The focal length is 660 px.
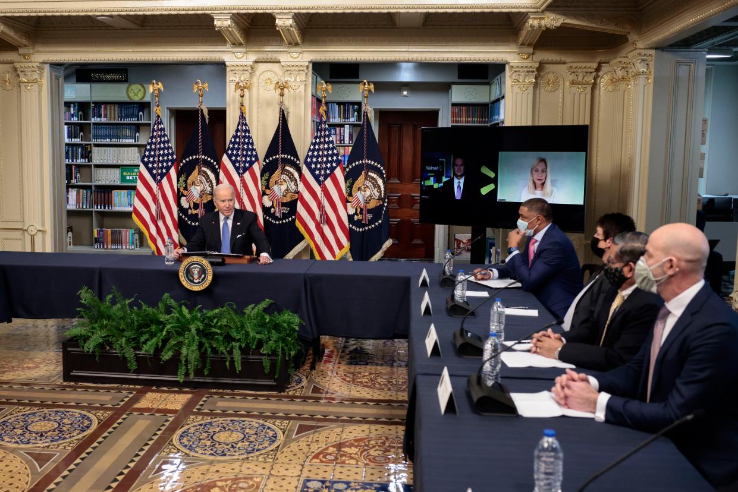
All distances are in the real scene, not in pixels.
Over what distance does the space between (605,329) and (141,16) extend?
6000 millimetres

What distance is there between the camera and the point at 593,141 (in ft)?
22.1

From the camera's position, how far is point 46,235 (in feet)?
24.5

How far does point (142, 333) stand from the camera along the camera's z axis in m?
4.40

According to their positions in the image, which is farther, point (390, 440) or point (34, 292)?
point (34, 292)

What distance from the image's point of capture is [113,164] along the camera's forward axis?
1059 centimetres

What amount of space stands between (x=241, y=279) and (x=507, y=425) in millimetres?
3096

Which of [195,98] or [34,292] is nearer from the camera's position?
[34,292]

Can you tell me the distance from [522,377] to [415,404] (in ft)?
1.36

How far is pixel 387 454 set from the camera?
339 cm

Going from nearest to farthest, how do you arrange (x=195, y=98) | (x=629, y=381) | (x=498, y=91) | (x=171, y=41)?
(x=629, y=381), (x=171, y=41), (x=498, y=91), (x=195, y=98)

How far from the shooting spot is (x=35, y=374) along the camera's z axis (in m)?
4.66

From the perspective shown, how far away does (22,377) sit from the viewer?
4586mm

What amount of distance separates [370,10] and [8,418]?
14.7ft

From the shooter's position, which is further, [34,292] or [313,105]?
[313,105]

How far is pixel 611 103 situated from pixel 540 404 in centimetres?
519

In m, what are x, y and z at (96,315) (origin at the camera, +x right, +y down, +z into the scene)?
(-1.86, 0.47, 4.51)

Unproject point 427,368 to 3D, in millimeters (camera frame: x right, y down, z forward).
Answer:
(226, 475, 2566)

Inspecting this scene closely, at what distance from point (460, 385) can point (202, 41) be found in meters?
5.77

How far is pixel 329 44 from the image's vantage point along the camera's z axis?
6883 millimetres

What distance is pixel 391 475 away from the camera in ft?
10.4

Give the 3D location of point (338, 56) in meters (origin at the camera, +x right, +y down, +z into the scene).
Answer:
(-0.32, -1.97, 6.87)

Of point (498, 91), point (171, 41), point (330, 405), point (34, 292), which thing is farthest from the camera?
point (498, 91)
